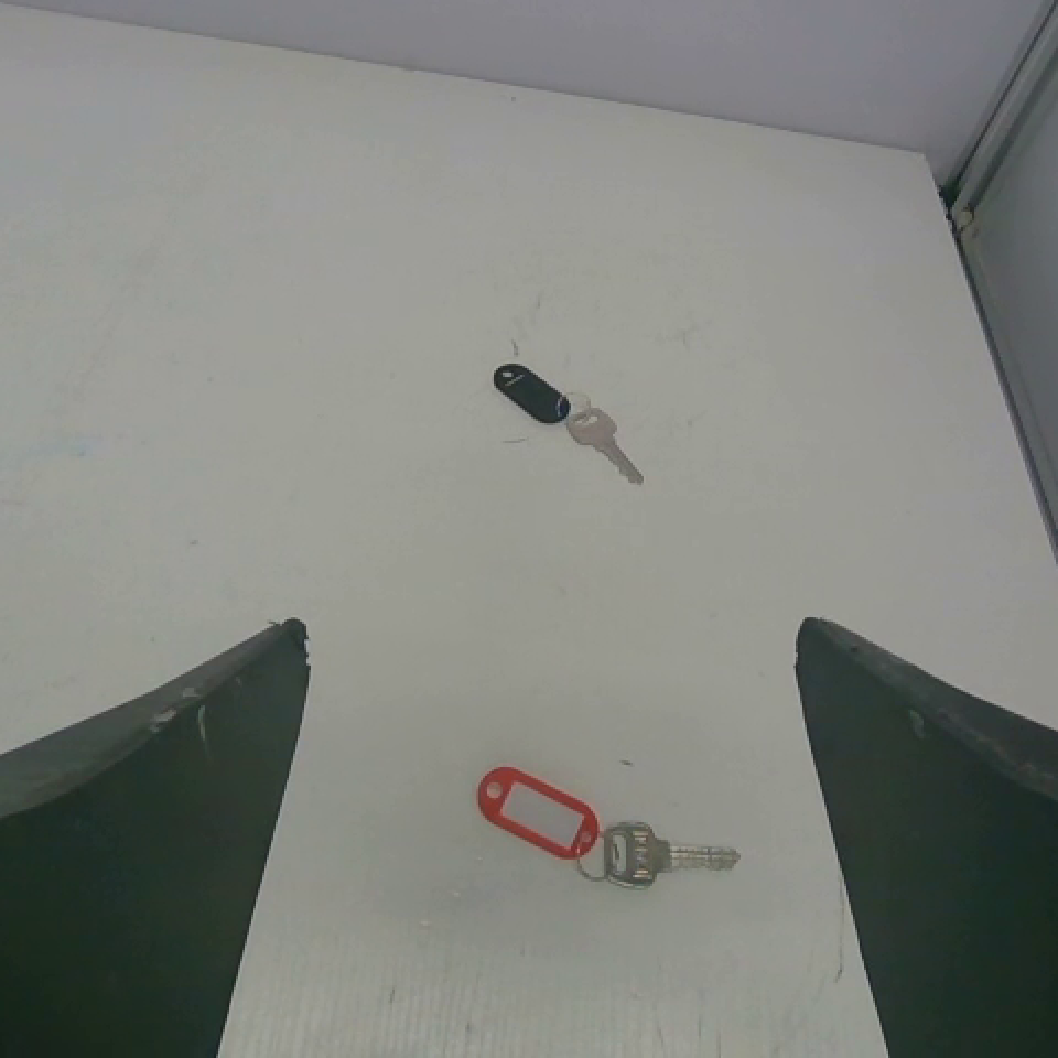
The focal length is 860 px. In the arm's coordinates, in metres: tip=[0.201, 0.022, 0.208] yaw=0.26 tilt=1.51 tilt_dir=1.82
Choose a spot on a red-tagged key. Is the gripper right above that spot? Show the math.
Red-tagged key: at (519, 803)
Going straight down, the gripper lands at: (486, 910)
Offset right in the picture ≈ 0.010 m
Offset up in the picture ≈ 0.039 m
Picture right, in the arm's axes = (cos(yaw), sin(yaw)) = (cos(0.26), sin(0.26)) = (0.966, 0.257)
Picture up, in the arm's axes = (-sin(yaw), cos(yaw)) = (-0.257, 0.966)
Move = offset right × picture right + offset up × picture up = 0.010 × (0.966, 0.257) + 0.039 × (-0.257, 0.966) = (0.000, 0.040) m
New position = tip + move = (0.201, 0.022) + (0.000, 0.040) = (0.201, 0.062) m
Distance to move = √(0.000² + 0.040²) = 0.040 m
Lined up (within 0.02 m)? 0.040 ≥ 0.02, so no
